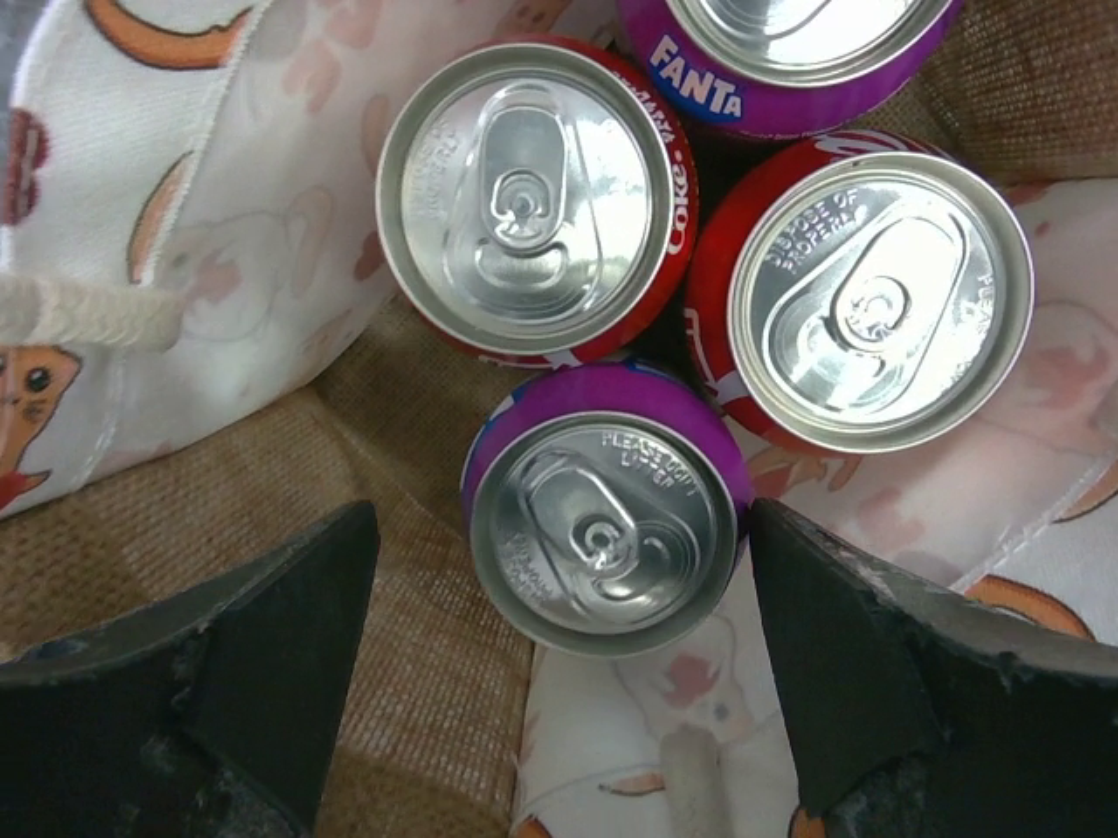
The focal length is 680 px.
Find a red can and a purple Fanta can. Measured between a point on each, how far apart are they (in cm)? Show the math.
Red can: at (537, 199), depth ≈ 12.4 cm
Purple Fanta can: at (607, 493), depth ≈ 13.2 cm
Difference in the image plane ≈ 5.6 cm
Depth difference = 13.2 − 12.4 = 0.8 cm
Straight-line distance = √(difference in the image plane² + depth difference²) = √(5.6² + 0.8²) = 5.7 cm
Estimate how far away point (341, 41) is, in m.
0.131
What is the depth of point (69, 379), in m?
0.109
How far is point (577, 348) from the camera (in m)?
0.133
